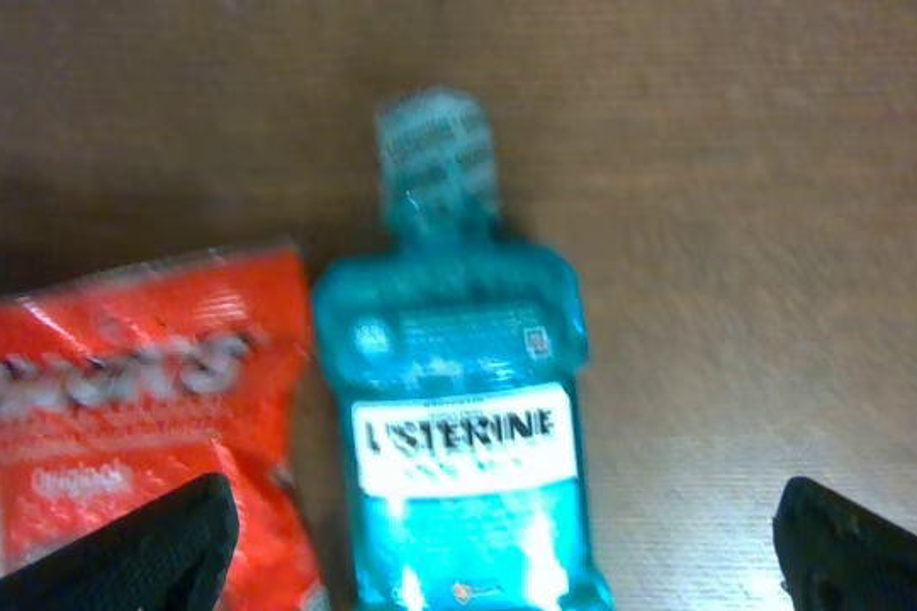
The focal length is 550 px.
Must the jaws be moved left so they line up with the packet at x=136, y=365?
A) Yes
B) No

A) Yes

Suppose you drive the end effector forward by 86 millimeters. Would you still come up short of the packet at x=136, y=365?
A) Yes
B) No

B) No

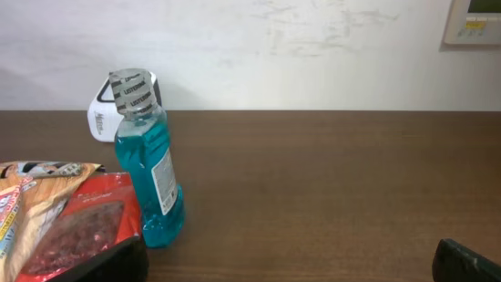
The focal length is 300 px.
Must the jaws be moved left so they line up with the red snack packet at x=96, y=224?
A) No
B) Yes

B) Yes

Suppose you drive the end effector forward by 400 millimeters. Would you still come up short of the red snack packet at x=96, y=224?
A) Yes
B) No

B) No

